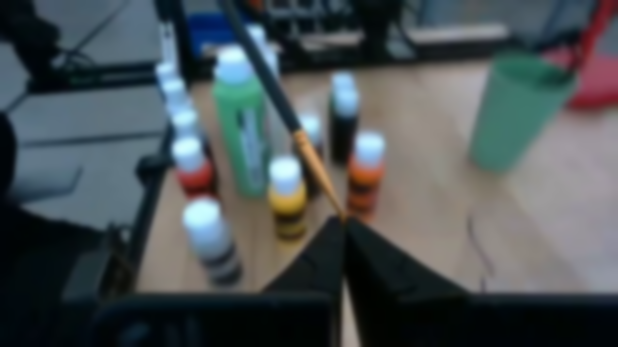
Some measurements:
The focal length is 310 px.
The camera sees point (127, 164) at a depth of 171 centimeters.
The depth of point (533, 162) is 42 centimeters.
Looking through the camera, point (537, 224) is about 34 centimeters away.
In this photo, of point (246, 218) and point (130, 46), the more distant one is point (130, 46).
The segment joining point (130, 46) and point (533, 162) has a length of 302 centimeters.
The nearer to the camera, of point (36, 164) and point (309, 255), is point (309, 255).
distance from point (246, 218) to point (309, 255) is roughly 29 centimeters
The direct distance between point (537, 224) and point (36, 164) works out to 221 centimeters.
